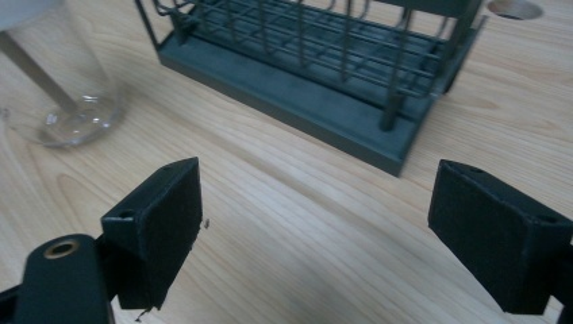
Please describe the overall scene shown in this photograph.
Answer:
The photograph shows a light wood-grain surface with a dark wire rack standing on a flat base near the top. A clear, transparent vessel with a stick-like object in it is at the upper left. Two dark gripper fingers extend into view from the lower left and right.
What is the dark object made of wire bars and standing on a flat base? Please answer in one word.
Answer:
Rack
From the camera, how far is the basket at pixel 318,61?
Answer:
The basket at pixel 318,61 sits about 0.208 meters away.
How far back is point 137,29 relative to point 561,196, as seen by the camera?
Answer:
About 0.155 meters.
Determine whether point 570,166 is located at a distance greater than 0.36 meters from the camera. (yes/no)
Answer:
No
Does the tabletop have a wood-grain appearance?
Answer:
Yes, the tabletop has a light wood-grain appearance.
